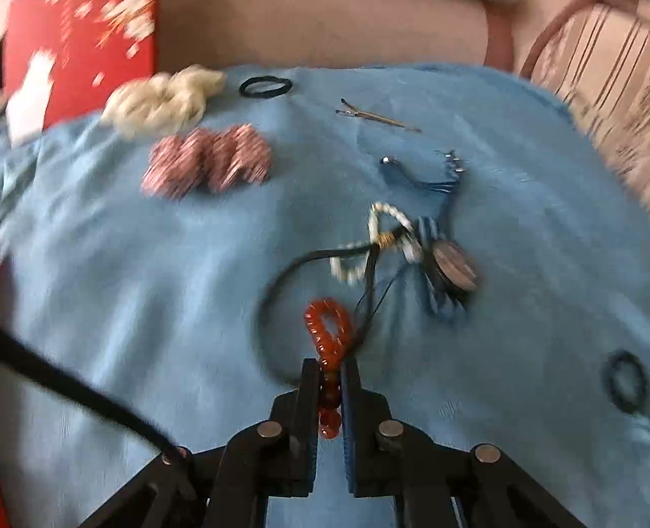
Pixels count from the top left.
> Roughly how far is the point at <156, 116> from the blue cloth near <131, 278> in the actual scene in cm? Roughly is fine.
17
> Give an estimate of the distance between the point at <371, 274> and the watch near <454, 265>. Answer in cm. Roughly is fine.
5
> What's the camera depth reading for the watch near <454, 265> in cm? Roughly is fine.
17
